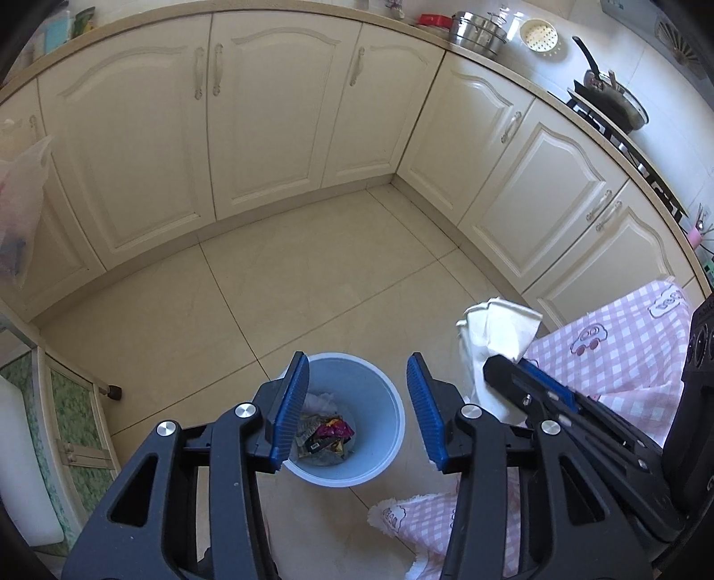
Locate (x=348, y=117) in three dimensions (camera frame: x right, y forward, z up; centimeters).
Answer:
(-3.0, 80.9, 59.0)

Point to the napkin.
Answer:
[496, 325]

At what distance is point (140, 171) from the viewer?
0.496m

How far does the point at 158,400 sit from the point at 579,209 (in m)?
1.388

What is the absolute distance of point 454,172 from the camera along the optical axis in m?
1.012

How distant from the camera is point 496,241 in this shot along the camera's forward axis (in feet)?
3.285

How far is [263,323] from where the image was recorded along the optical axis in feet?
2.501

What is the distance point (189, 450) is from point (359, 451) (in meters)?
0.579

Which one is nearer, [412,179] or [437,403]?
[437,403]

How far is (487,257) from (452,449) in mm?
1144

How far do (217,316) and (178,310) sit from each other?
0.133 meters

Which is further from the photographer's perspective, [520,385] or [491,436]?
[520,385]

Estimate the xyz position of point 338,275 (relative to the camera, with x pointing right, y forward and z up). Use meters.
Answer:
(-0.062, 0.918, 0.049)

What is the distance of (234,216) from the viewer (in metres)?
0.865

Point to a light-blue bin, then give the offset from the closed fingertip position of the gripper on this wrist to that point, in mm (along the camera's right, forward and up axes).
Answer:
(395, 428), offset (70, 321, -214)

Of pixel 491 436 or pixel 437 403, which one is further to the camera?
pixel 437 403

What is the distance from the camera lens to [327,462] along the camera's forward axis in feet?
1.816

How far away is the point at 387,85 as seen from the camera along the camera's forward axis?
76.5cm

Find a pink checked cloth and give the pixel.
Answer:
[615, 348]

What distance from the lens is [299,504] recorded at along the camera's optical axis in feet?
1.666
